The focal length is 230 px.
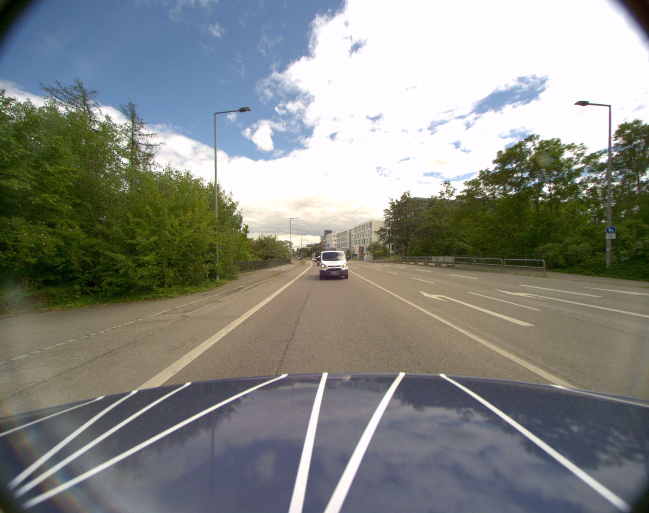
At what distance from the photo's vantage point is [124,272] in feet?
30.6

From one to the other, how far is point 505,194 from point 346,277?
21.2 metres

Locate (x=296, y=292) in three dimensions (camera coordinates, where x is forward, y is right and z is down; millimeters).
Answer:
(11127, -1448, 1609)

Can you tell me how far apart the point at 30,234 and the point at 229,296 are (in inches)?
277

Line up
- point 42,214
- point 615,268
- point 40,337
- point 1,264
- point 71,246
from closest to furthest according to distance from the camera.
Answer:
1. point 40,337
2. point 1,264
3. point 42,214
4. point 71,246
5. point 615,268

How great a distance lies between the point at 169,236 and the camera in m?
10.1

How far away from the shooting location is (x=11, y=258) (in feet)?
25.2

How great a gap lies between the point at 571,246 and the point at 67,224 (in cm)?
3149

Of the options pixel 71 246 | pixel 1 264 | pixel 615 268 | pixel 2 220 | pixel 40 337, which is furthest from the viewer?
pixel 615 268

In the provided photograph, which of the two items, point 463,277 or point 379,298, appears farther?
point 463,277

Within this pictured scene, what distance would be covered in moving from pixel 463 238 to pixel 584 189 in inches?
945

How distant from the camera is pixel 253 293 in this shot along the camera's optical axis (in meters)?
10.8

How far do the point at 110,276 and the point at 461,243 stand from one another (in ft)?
145

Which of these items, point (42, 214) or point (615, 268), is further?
point (615, 268)

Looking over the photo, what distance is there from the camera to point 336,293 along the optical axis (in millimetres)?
10468

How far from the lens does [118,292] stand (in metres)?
9.46

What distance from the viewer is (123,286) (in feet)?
31.8

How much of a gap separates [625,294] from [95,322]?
60.3 feet

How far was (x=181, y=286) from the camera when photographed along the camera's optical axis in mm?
11334

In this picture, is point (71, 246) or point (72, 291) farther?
point (71, 246)

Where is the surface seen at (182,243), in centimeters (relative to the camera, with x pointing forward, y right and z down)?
(1072, -673, -75)

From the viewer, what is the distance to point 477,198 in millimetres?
27316

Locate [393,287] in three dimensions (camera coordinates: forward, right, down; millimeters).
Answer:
(11704, 3469, 1455)
